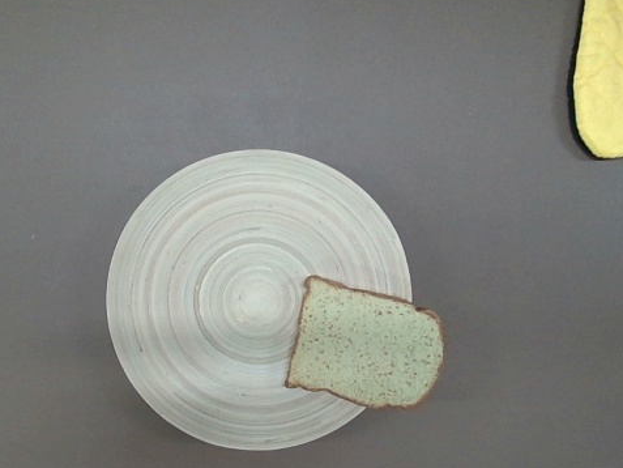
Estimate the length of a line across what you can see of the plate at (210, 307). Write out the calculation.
Physical span ≈ 29.9 cm
Edges: (190, 436), (312, 160)
Span in the image = √((312 − 190)² + (436 − 160)²) = 302 px
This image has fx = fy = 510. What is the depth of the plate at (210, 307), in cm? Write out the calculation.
Distance = focal length × physical span ÷ span in the image = 510 × 29.9 ÷ 302 = 50.5 cm
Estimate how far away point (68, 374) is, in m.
0.547
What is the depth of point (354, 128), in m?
0.511
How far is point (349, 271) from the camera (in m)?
0.508
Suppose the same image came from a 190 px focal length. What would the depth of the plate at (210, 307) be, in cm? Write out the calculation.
Distance = focal length × physical span ÷ span in the image = 190 × 29.9 ÷ 302 = 18.8 cm
